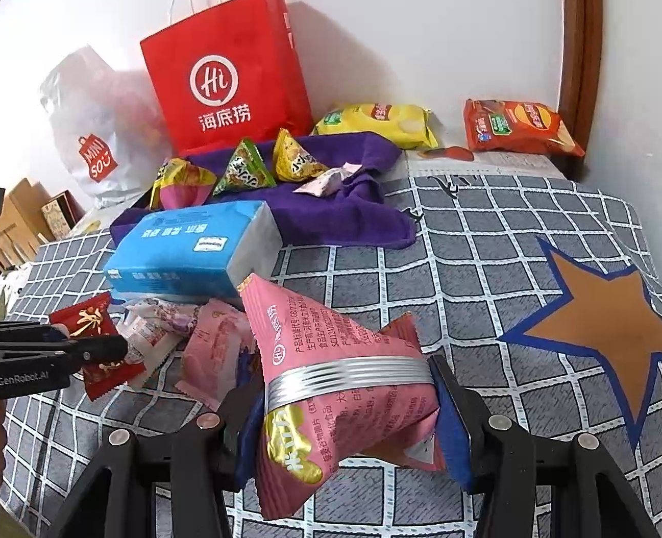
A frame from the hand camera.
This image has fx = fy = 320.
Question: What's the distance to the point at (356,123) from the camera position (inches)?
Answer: 16.8 inches

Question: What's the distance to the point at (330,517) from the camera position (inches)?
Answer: 5.0 inches

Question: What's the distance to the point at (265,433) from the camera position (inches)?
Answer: 3.0 inches

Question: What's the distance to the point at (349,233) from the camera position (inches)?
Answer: 10.9 inches

